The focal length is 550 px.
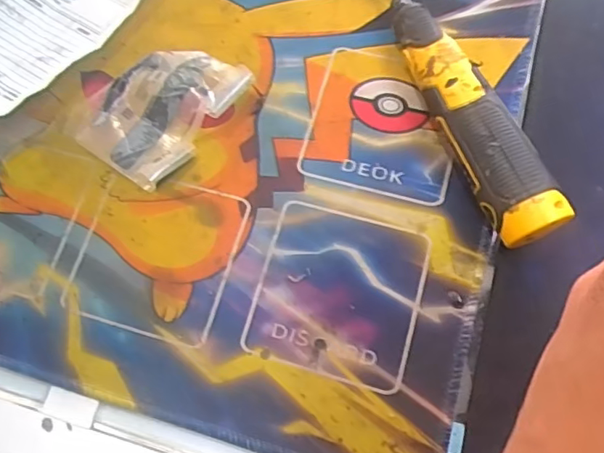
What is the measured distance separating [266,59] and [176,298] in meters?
0.136

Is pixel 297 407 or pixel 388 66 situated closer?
pixel 297 407

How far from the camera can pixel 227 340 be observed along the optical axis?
25.2 centimetres

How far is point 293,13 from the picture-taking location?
30.8 cm

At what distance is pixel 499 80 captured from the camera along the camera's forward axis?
282 millimetres

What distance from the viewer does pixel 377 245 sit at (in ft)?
0.863

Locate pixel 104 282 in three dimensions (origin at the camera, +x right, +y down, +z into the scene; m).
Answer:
(-0.095, 0.027, 0.266)

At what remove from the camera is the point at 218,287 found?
0.262 m

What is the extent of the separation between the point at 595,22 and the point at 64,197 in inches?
11.51

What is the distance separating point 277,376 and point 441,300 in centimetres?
8.2

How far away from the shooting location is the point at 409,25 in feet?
0.910

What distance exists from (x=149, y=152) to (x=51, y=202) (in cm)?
5.5

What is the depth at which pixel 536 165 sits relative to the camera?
0.792 feet

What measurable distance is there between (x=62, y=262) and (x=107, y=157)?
2.25 inches

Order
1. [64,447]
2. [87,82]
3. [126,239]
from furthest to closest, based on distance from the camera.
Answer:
[87,82] > [126,239] > [64,447]

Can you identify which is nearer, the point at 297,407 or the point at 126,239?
the point at 297,407

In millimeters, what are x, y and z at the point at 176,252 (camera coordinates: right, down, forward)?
(-61, 13, 268)

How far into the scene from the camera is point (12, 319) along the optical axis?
26.2cm

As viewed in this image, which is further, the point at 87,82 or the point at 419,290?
the point at 87,82

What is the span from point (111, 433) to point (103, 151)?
138mm

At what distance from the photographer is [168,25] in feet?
1.032

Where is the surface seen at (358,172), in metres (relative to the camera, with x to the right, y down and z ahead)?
(0.028, -0.027, 0.276)

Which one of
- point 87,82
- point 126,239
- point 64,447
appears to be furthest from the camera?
point 87,82
